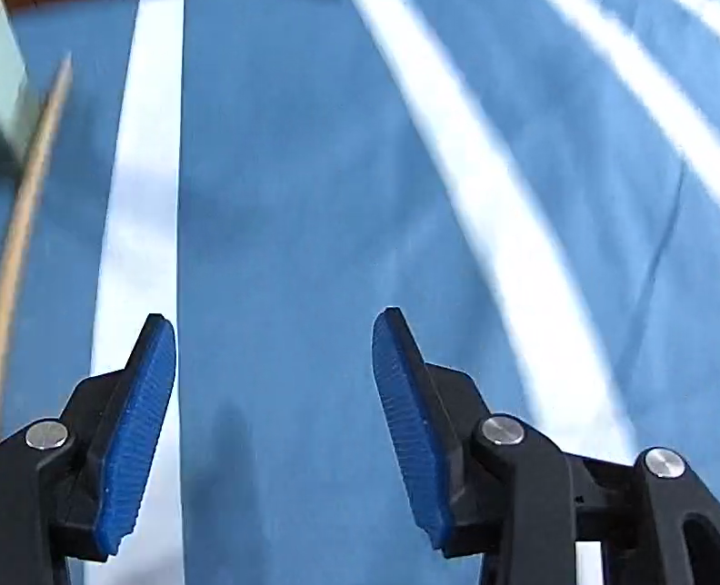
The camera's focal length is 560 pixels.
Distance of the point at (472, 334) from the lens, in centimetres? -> 17.8 centimeters
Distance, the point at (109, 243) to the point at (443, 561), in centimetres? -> 15.6 centimeters
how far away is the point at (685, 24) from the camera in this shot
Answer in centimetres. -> 31.6 centimeters
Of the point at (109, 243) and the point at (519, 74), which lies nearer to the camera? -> the point at (109, 243)
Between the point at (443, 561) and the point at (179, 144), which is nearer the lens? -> the point at (443, 561)
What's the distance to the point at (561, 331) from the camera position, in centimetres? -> 17.9 centimeters
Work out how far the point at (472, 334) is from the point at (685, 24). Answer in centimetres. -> 30.7 centimeters
